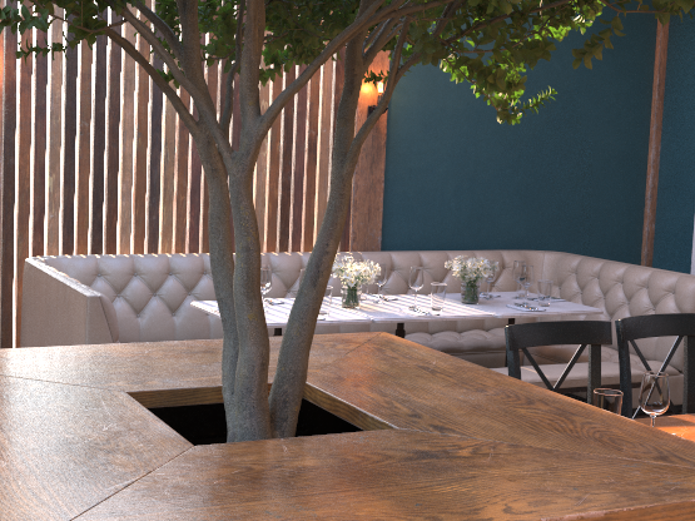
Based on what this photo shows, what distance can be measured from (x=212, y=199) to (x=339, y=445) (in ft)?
2.37

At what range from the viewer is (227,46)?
11.2 feet

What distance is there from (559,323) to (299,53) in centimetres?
163

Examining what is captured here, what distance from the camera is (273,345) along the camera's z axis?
11.8 ft

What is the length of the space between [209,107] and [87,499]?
1.12 m

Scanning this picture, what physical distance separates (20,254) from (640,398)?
176 inches

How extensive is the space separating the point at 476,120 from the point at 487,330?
5.16 ft

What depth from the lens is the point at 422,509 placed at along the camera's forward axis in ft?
6.89

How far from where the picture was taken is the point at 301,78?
97.5 inches

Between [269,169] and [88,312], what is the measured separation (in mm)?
2550

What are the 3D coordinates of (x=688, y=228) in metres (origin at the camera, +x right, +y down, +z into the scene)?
(2.68, -0.26, 9.02)

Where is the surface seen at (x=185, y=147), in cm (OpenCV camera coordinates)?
(-108, -76, 732)

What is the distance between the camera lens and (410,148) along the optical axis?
323 inches

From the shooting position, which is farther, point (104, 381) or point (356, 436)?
point (104, 381)

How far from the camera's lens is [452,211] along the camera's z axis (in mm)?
8439

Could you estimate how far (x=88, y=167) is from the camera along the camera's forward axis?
23.0ft

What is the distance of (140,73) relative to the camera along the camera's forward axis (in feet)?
23.3

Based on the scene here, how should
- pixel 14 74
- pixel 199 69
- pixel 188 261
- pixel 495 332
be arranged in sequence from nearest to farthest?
1. pixel 199 69
2. pixel 14 74
3. pixel 188 261
4. pixel 495 332

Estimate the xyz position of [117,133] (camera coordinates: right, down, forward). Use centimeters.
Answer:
(-149, -83, 708)

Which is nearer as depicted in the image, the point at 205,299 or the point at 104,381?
the point at 104,381

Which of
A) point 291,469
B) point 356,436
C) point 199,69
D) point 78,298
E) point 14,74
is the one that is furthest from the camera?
point 14,74

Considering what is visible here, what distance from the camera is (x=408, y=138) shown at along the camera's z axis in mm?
8181

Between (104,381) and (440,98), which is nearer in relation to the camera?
(104,381)
